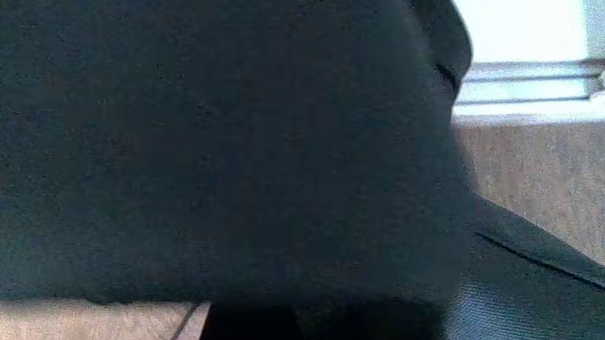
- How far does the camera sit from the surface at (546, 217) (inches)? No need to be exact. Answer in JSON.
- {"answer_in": 34}
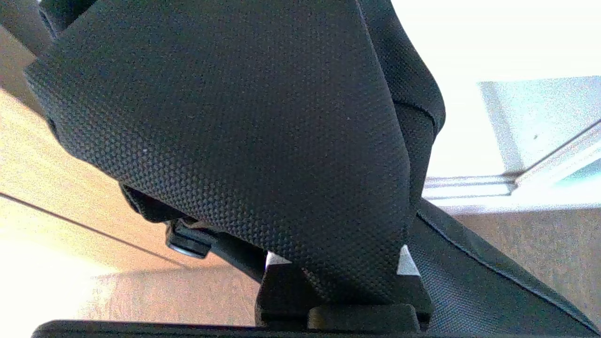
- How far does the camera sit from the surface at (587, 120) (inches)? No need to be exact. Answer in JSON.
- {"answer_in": 28}
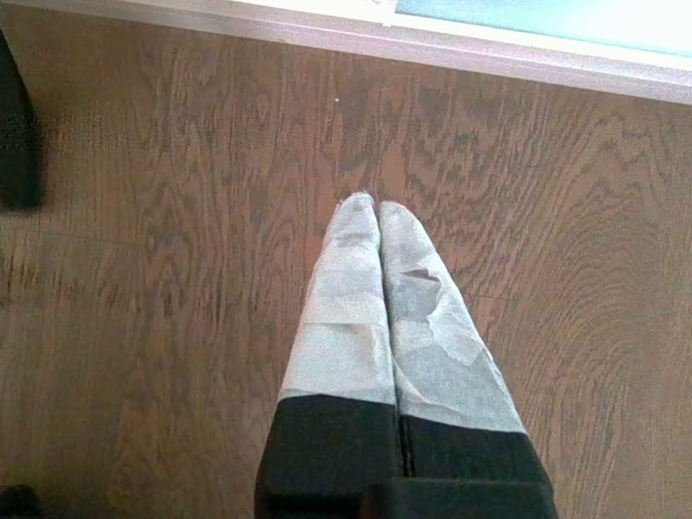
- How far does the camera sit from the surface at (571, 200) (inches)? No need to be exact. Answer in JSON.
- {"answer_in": 21}
